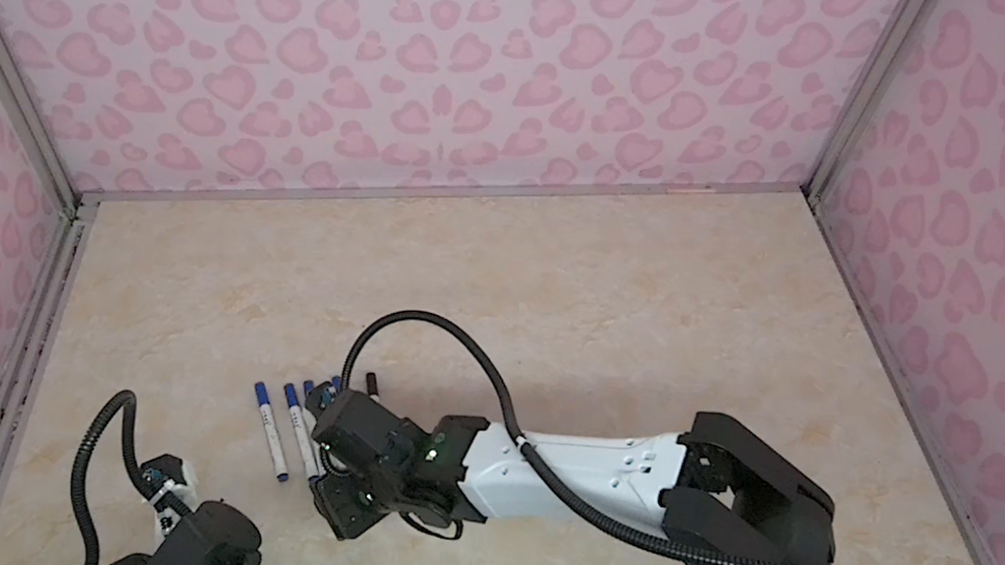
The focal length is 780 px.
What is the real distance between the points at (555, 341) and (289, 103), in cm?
50.7
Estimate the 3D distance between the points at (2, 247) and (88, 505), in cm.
65.3
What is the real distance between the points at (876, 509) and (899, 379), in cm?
23.8
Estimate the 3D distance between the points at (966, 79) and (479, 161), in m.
0.629
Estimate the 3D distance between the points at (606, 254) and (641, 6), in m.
0.348
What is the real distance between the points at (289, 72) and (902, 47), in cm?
82.5
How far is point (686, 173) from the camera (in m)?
1.256
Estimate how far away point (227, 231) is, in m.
1.194
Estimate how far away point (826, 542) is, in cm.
51.4
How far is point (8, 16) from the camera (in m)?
1.019
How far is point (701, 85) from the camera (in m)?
1.129
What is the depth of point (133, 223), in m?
1.206
